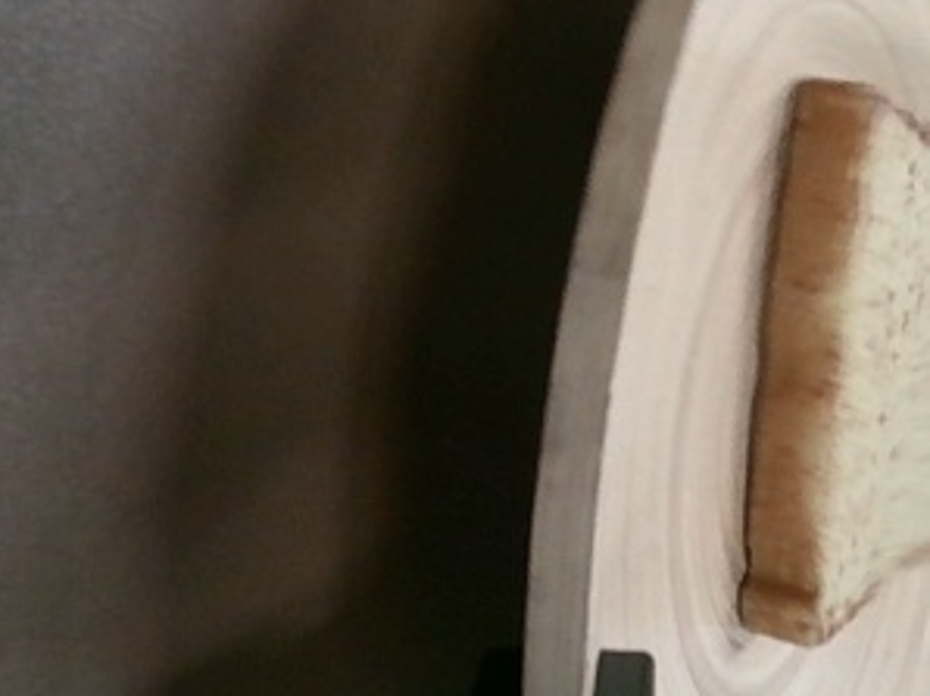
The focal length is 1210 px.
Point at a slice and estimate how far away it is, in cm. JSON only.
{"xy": [903, 313], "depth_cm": 27.0}
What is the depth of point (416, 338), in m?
0.174
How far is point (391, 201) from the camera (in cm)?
16.7
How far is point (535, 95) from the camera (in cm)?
19.8
